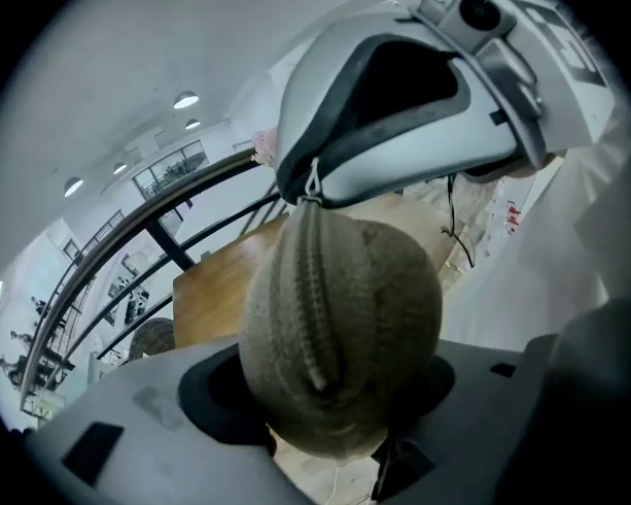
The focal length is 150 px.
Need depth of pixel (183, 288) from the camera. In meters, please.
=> About 0.454 m from the camera.
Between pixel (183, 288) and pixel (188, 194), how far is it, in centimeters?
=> Estimated: 33.6 cm.
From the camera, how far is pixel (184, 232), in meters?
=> Close to 1.741 m.
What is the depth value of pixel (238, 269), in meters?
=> About 0.478 m.
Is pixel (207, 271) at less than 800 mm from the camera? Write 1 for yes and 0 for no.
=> 1
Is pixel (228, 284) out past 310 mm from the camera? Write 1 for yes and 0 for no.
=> 1
